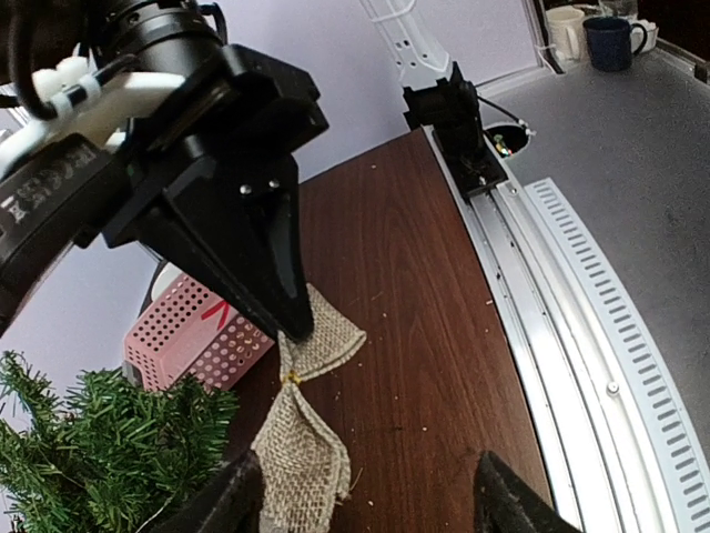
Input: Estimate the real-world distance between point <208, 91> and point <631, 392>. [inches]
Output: Around 13.6 inches
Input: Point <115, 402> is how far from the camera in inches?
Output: Around 7.8 inches
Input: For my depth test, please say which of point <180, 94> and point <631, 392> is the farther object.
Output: Point <631, 392>
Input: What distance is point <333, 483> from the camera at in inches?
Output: Around 3.7 inches
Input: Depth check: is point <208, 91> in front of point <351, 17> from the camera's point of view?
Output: Yes
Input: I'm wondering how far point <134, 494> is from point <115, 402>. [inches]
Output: Around 2.4 inches
